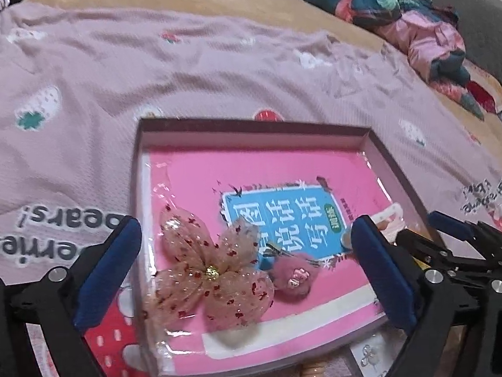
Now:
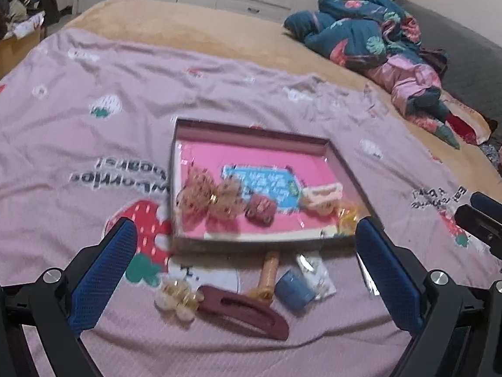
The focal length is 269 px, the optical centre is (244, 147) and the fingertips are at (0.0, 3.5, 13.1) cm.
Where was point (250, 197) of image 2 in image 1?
[273, 260]
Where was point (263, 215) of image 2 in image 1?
[298, 290]
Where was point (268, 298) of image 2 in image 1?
out of view
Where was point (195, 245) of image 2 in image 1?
out of view
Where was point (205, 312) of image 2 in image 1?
out of view
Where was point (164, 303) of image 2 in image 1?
out of view
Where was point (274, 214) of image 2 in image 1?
[312, 278]
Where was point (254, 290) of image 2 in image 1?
out of view
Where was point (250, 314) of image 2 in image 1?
out of view
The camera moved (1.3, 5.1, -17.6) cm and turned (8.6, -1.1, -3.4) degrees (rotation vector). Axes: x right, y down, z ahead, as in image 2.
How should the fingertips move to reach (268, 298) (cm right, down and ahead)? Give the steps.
Match in image 1: out of view, so can't triangulate
Depth ≈ 25.0 cm
Right of the camera ≈ 2.5 cm
Down from the camera ≈ 15.9 cm
Offset = (right, down, depth) - fingertips = (2.5, 15.9, 25.0) - (0.0, 3.5, 13.1) = (2.5, 12.4, 11.9) cm
Between the fingers? no
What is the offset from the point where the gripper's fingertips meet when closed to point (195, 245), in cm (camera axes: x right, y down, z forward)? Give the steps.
Match in image 1: out of view, so can't triangulate
Depth ≈ 26.9 cm
Right of the camera ≈ -5.2 cm
Down from the camera ≈ 10.4 cm
Offset = (right, down, depth) - fingertips = (-5.2, 10.4, 26.9) - (0.0, 3.5, 13.1) = (-5.2, 6.9, 13.8) cm
Between the fingers? no
